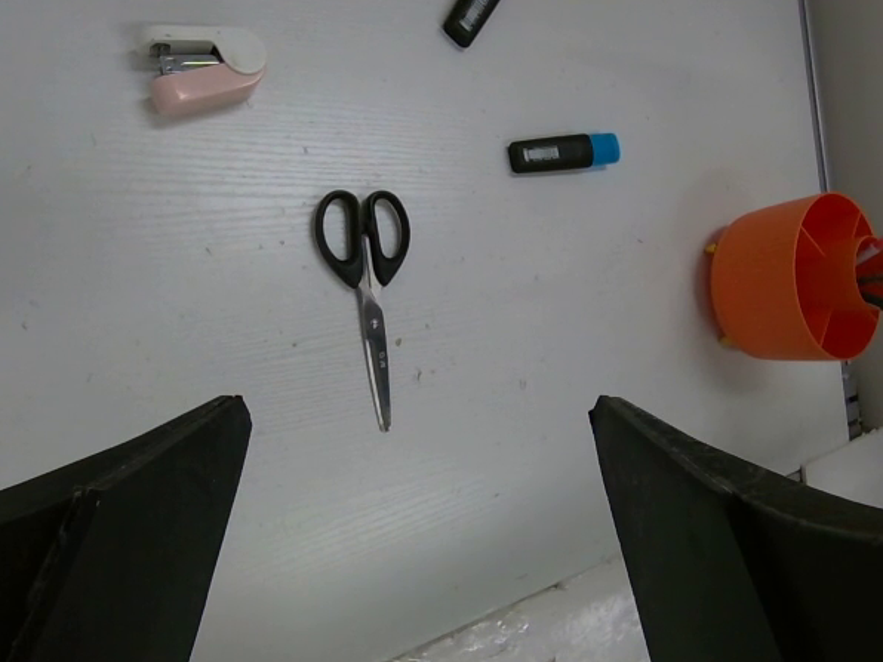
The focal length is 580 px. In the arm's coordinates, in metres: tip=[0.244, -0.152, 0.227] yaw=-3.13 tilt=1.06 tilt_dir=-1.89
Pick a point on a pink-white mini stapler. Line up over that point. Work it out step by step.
Pink-white mini stapler: pixel (212, 65)
Spot straight below the gripper: (249, 399)
Offset right in the picture ≈ -0.028 m
Offset up in the picture ≈ 0.182 m
Picture right, in the arm's axes = (cos(yaw), sin(yaw)) = (cos(-3.13), sin(-3.13)) = (-1.000, -0.012)
Picture up, in the arm's axes = (-sin(yaw), cos(yaw)) = (0.012, -1.000)
Move = offset right * picture right + offset up * picture up = -0.028 * (-1.000, -0.012) + 0.182 * (0.012, -1.000) = (0.030, -0.182) m
Target = tip + move = (0.244, -0.152) + (0.030, -0.182) = (0.274, -0.334) m
Length of the move = sqrt(0.030^2 + (-0.182)^2) = 0.184 m
Lined up to begin with (within 0.02 m)? 0.184 >= 0.02, so no
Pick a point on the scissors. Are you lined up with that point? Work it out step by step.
Scissors: pixel (351, 270)
Spot straight below the gripper: (249, 399)
Offset right in the picture ≈ 0.060 m
Offset up in the picture ≈ 0.080 m
Picture right, in the arm's axes = (cos(yaw), sin(yaw)) = (cos(-3.13), sin(-3.13)) = (-1.000, -0.012)
Picture up, in the arm's axes = (-sin(yaw), cos(yaw)) = (0.012, -1.000)
Move = offset right * picture right + offset up * picture up = 0.060 * (-1.000, -0.012) + 0.080 * (0.012, -1.000) = (-0.059, -0.081) m
Target = tip + move = (0.244, -0.152) + (-0.059, -0.081) = (0.185, -0.233) m
Length of the move = sqrt((-0.059)^2 + (-0.081)^2) = 0.100 m
Lined up (within 0.02 m)? 0.100 >= 0.02, so no
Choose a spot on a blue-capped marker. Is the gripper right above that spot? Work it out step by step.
Blue-capped marker: pixel (581, 150)
Spot straight below the gripper: (249, 399)
Offset right in the picture ≈ 0.246 m
Offset up in the picture ≈ 0.192 m
Picture right, in the arm's axes = (cos(yaw), sin(yaw)) = (cos(-3.13), sin(-3.13)) = (-1.000, -0.012)
Picture up, in the arm's axes = (-sin(yaw), cos(yaw)) = (0.012, -1.000)
Move = offset right * picture right + offset up * picture up = 0.246 * (-1.000, -0.012) + 0.192 * (0.012, -1.000) = (-0.244, -0.195) m
Target = tip + move = (0.244, -0.152) + (-0.244, -0.195) = (0.000, -0.347) m
Length of the move = sqrt((-0.244)^2 + (-0.195)^2) = 0.312 m
Lined up (within 0.02 m)? 0.312 >= 0.02, so no
